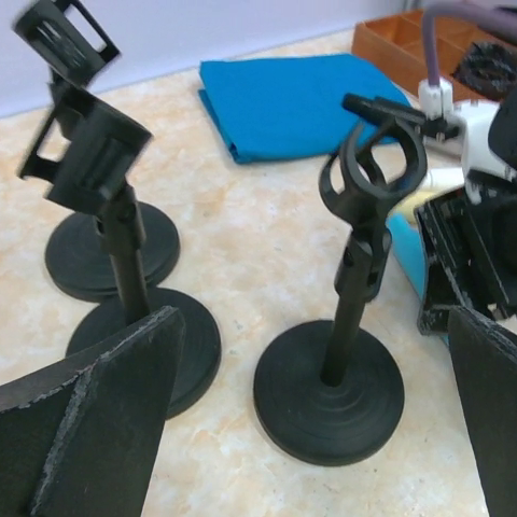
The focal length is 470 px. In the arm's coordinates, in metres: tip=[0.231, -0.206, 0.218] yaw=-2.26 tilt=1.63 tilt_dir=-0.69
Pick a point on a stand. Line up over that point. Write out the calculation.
Stand: at (327, 385)
Spot straight below the gripper: (286, 508)
Error right in the image ≈ 0.025 m
Error up in the image ≈ 0.075 m
Image right, in the arm's axes = (cos(yaw), sin(yaw)) = (cos(-2.26), sin(-2.26)) = (-0.636, -0.772)
Image up, in the arm's axes = (-sin(yaw), cos(yaw)) = (0.772, -0.636)
Move = error right * image right + error up * image up = 0.025 * (-0.636, -0.772) + 0.075 * (0.772, -0.636) = (0.042, -0.067) m
Target = tip + move = (0.231, -0.206) + (0.042, -0.067) = (0.273, -0.273) m
Distance to move = sqrt(0.042^2 + (-0.067)^2) = 0.079 m
Lined up before the move (within 0.02 m)? 0.079 >= 0.02, so no
